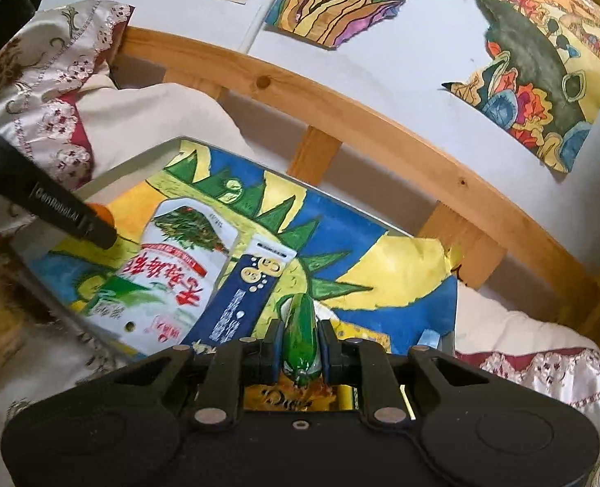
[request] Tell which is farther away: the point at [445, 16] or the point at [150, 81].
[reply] the point at [150, 81]
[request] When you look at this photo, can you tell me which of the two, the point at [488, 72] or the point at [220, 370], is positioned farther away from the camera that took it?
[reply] the point at [488, 72]
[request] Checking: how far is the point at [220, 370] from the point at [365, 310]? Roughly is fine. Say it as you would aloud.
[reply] twenty-one centimetres
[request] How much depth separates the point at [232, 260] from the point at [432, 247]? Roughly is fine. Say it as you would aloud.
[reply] four centimetres
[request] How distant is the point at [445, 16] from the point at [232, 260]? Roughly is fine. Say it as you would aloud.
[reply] forty-four centimetres
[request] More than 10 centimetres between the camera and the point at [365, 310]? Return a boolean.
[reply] true
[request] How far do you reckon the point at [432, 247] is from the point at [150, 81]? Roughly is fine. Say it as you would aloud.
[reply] fifty centimetres
